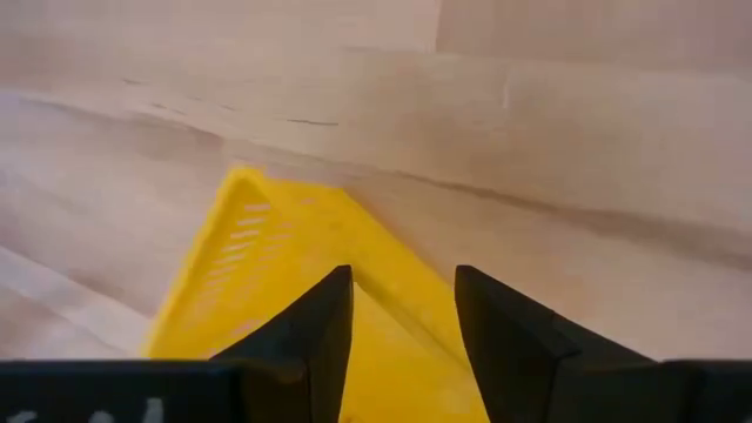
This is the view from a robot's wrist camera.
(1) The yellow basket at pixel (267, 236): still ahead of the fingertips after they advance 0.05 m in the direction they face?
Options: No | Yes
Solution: Yes
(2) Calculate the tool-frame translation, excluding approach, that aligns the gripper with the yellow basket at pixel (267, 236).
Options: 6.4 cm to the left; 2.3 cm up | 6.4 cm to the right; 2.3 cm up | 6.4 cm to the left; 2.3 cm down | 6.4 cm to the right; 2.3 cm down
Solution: 6.4 cm to the left; 2.3 cm down
